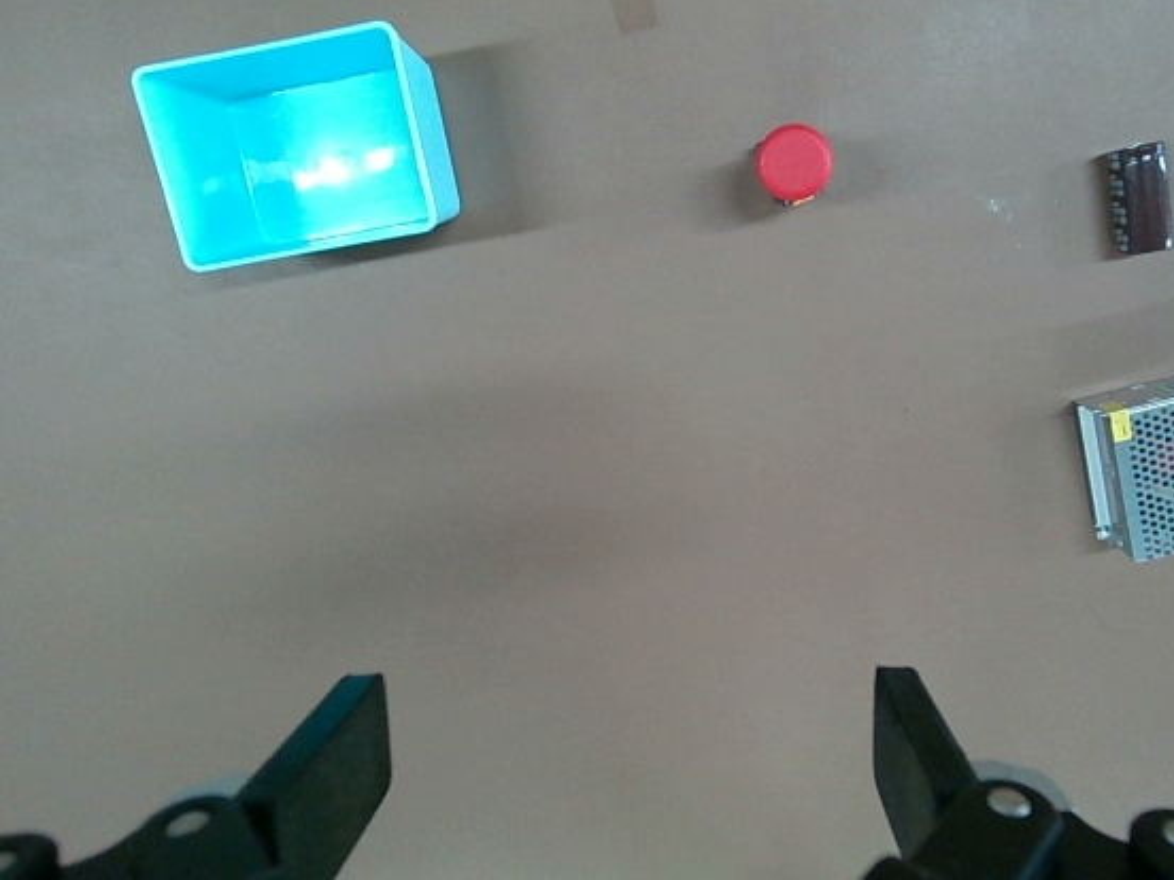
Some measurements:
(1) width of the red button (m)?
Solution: 0.04 meters
